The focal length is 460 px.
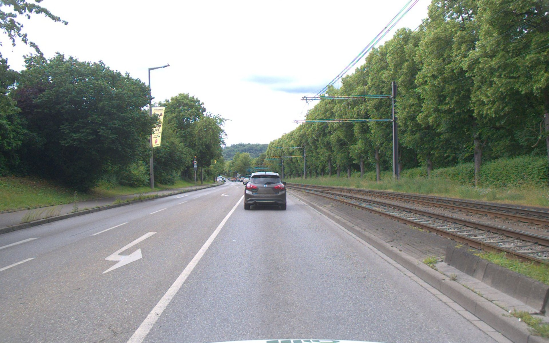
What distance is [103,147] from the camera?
2640cm

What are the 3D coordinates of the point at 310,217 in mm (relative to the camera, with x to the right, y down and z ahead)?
(1097, 1575, 15793)

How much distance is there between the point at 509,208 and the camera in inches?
676

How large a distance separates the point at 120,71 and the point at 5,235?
56.4 feet

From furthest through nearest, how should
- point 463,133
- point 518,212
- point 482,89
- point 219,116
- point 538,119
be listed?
point 219,116
point 463,133
point 482,89
point 538,119
point 518,212

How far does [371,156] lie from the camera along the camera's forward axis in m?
53.4

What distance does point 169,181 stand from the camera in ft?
186

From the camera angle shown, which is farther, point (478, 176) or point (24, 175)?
point (478, 176)

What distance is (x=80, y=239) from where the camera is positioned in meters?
11.0

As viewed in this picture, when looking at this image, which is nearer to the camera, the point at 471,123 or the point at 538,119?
the point at 538,119

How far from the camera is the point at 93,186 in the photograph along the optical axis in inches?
1127

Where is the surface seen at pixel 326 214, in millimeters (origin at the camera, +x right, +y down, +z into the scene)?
(1731, 1588, 16831)

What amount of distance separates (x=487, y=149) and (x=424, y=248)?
26.3 meters

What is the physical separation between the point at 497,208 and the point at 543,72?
248 inches

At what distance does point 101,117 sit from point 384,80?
23.2m

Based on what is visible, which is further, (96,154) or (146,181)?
(146,181)

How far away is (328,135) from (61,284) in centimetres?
6774

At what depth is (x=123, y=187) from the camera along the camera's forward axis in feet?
127

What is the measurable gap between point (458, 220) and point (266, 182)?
302 inches

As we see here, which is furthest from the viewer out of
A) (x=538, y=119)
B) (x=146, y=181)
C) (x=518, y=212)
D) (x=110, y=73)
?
(x=146, y=181)

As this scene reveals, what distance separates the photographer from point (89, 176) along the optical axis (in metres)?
28.7

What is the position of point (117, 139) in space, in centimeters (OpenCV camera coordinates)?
(-966, -167, 2755)

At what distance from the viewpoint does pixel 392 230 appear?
1013 cm
